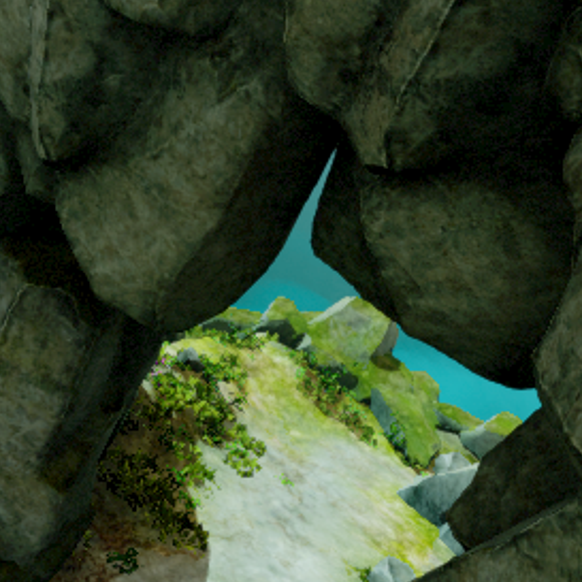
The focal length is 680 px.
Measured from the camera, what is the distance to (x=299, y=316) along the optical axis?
2812 centimetres

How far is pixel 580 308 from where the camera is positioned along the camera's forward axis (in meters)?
3.81

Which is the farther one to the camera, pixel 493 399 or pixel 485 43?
pixel 493 399

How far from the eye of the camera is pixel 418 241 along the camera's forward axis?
546cm

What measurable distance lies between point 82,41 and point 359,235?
10.2ft

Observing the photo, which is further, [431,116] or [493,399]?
[493,399]

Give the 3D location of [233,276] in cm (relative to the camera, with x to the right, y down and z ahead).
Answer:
(-71, -17, 792)

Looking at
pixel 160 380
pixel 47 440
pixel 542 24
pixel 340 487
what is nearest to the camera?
pixel 542 24

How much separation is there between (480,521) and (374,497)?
1519 cm

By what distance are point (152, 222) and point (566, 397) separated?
185 inches

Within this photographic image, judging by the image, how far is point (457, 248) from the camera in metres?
5.33

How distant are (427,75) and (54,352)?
694 centimetres

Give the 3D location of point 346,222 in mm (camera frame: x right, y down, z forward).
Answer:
(470, -643, 6719)

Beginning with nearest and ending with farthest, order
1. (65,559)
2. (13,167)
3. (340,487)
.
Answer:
(13,167) → (65,559) → (340,487)

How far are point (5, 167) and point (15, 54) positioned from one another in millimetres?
1861

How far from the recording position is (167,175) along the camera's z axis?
6.82 m

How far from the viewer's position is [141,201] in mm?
7162

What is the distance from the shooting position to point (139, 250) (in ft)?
24.6

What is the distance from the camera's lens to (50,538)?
11.1 meters

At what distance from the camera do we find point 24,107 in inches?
282

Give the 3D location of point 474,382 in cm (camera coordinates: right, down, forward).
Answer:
(1120, 591, 4672)

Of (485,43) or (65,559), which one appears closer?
(485,43)

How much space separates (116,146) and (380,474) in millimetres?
18206
